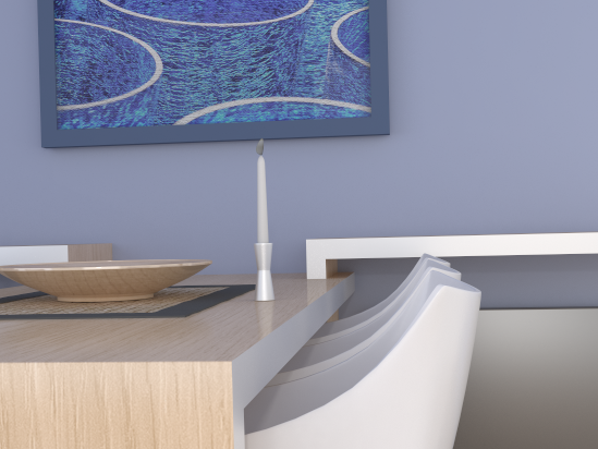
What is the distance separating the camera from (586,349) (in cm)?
325

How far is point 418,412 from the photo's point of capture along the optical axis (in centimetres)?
124

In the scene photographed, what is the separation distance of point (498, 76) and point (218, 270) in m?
1.19

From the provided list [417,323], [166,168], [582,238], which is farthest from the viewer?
[166,168]

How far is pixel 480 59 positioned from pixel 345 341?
148 cm

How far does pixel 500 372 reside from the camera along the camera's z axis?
3278mm

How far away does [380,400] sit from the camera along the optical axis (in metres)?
1.23

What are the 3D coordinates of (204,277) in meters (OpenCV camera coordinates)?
(-0.32, 0.18, 3.27)

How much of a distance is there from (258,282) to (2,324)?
0.60m

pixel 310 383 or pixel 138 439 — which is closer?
pixel 138 439

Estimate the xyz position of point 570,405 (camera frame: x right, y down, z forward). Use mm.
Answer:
(908, 608, 3249)

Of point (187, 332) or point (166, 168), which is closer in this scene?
point (187, 332)

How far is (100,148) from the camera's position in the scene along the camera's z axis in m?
3.53

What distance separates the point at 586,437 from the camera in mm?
3243

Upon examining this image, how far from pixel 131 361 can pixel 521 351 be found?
2371 mm

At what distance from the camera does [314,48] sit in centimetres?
337

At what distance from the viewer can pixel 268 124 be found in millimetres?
3382

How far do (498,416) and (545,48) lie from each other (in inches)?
49.8

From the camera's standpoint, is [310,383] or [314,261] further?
[314,261]

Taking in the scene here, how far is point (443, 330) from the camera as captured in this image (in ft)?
4.10

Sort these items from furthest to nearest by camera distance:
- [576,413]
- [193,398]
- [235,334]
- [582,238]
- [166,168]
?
[166,168] > [576,413] > [582,238] > [235,334] > [193,398]

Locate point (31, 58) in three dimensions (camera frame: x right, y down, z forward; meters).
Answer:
(-0.99, -0.61, 3.56)

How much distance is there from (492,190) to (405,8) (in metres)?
0.70
